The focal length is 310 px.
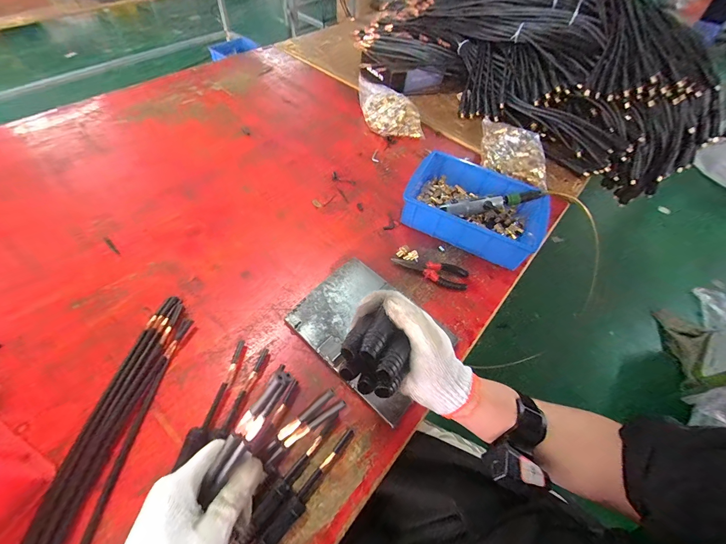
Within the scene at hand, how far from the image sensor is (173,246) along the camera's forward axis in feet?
2.042

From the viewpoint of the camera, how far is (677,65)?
78.2cm

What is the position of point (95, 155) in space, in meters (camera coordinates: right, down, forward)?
(-0.655, -0.285, 0.750)

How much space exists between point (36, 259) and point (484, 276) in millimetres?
869

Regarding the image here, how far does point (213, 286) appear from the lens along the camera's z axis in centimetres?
57.9

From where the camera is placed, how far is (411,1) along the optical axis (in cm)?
121.5

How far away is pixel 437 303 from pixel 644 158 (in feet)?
2.689

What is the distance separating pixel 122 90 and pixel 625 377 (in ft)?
7.354

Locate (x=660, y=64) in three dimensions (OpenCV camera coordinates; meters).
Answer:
(0.774, -0.541, 0.797)

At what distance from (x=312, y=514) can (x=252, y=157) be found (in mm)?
770

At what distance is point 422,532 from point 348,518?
10.7 centimetres

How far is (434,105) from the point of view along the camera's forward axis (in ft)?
3.450

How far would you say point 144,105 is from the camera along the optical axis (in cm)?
89.7

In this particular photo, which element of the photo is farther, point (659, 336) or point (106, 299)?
point (659, 336)

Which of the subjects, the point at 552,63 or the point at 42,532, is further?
the point at 552,63

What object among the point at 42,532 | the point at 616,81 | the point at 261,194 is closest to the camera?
the point at 42,532

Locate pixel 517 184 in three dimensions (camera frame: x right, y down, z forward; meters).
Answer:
(0.356, -0.202, 0.705)

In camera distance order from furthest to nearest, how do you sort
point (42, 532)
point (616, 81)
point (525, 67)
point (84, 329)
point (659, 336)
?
point (659, 336) → point (525, 67) → point (616, 81) → point (84, 329) → point (42, 532)

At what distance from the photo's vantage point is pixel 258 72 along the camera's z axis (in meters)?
1.043

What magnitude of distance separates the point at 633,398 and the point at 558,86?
134.4 cm

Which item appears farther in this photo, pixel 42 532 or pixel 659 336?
pixel 659 336

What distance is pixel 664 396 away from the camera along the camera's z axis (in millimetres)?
1346

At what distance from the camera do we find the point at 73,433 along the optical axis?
0.429 metres
